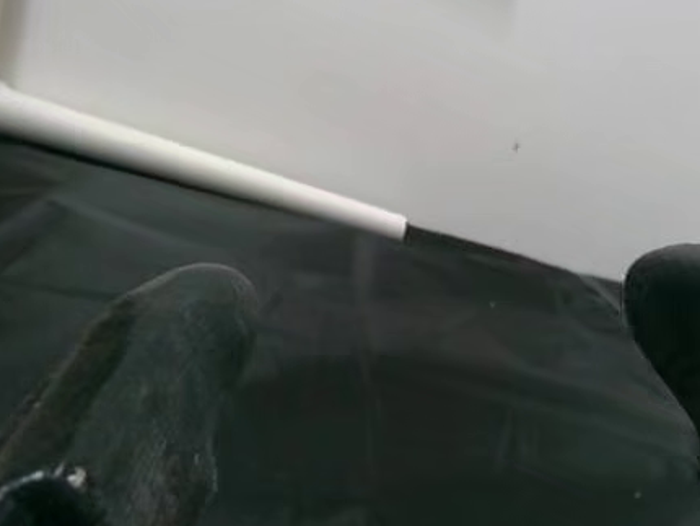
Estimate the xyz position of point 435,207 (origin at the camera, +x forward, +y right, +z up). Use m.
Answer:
(0.659, 0.086, 0.057)

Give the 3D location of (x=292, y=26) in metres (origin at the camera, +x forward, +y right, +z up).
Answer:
(0.597, -0.054, 0.219)

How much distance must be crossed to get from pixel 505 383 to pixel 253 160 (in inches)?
13.36

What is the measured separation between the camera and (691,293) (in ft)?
0.281

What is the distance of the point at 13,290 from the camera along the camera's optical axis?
0.341 metres

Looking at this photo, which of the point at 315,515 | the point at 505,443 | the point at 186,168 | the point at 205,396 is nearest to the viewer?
the point at 205,396

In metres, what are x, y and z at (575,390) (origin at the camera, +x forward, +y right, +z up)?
(0.426, 0.146, -0.082)

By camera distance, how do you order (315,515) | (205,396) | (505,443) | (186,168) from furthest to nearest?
(186,168) → (505,443) → (315,515) → (205,396)

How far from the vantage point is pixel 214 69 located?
0.602m

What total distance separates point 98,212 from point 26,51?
21.5cm

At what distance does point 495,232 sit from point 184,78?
1.113 ft

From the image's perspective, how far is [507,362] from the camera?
437 mm

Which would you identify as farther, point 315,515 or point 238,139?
point 238,139

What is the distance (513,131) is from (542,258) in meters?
0.139

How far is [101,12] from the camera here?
1.902 feet

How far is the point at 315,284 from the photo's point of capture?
0.476 metres

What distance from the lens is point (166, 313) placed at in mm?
76

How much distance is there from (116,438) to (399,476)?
0.778 ft

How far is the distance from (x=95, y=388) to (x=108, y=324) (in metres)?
0.010

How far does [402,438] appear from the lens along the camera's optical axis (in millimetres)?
312

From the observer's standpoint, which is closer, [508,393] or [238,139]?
[508,393]

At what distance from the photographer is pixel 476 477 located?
297 mm
